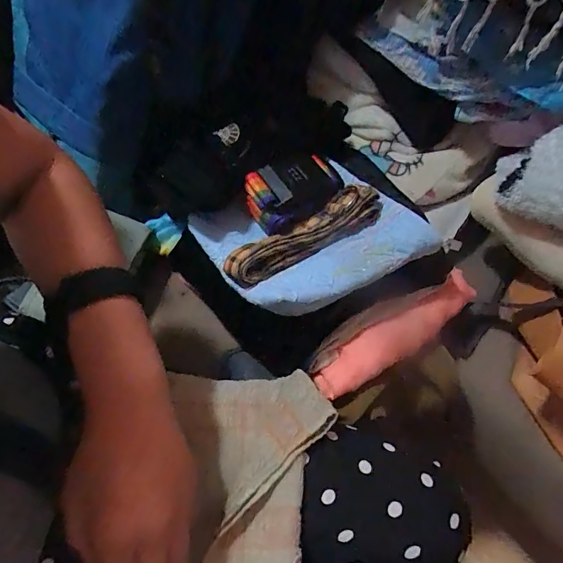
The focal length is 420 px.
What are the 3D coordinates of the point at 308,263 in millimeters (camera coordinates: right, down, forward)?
(27, -18, 419)

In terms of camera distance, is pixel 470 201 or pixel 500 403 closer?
pixel 500 403

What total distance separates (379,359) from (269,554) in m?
0.197

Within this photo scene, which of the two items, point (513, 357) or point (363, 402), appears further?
point (513, 357)

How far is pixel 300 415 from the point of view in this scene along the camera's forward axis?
0.344 m

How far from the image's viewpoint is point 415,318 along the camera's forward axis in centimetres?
44.3

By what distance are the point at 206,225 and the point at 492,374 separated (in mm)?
385

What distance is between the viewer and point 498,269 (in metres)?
0.587

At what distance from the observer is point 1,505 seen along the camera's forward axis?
259mm

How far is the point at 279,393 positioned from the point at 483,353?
0.965 ft

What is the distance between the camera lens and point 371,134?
0.562m

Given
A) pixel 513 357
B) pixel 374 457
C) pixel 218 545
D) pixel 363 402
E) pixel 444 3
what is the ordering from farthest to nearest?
pixel 513 357
pixel 444 3
pixel 363 402
pixel 374 457
pixel 218 545

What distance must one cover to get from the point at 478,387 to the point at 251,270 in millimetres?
316

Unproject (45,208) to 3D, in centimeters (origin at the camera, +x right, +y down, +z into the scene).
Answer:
(-16.5, -5.1, 29.5)

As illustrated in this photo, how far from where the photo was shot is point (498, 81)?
1.511 feet

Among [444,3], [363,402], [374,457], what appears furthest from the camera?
[444,3]

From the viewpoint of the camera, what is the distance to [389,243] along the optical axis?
0.422 m

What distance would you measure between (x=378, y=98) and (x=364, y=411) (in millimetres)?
395

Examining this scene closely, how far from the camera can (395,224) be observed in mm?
448

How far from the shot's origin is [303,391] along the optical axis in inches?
14.31

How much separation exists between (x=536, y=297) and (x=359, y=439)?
0.943 feet

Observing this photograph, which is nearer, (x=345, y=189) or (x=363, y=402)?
(x=363, y=402)

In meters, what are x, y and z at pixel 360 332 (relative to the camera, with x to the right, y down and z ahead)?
(0.080, 0.052, 0.423)
